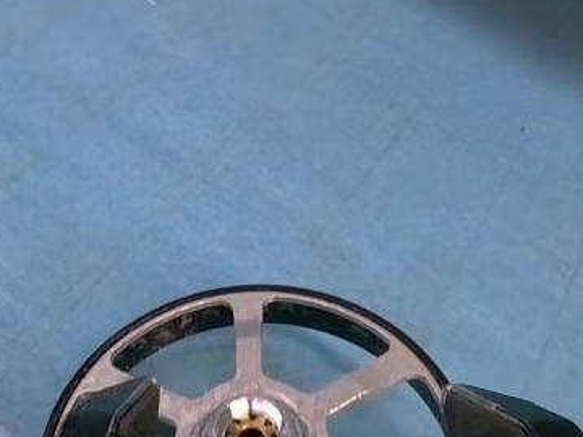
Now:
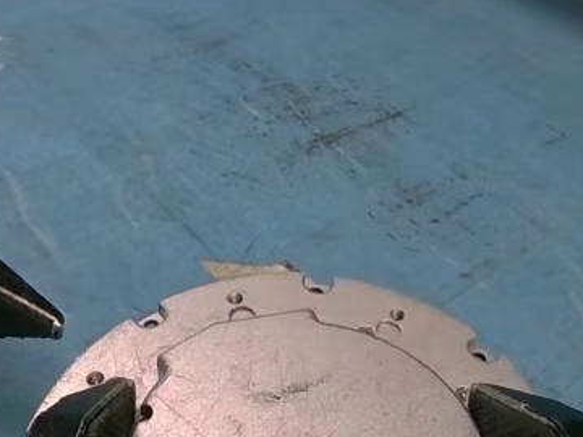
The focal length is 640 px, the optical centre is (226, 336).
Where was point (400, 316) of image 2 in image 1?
out of view
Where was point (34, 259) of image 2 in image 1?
out of view
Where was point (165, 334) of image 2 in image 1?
out of view
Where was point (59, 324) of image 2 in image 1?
out of view
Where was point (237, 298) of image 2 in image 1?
out of view
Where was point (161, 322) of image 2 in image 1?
out of view
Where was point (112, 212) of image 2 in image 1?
out of view
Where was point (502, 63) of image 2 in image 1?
out of view
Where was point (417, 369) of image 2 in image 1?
out of view
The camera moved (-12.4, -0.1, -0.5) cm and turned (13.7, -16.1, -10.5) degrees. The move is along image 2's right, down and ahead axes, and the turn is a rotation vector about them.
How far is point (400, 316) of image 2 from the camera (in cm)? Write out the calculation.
Same point in image 1: out of view, so can't triangulate
Depth by eye ≈ 12.1 cm
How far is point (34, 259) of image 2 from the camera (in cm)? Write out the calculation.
Same point in image 1: out of view, so can't triangulate
Depth by eye ≈ 18.3 cm
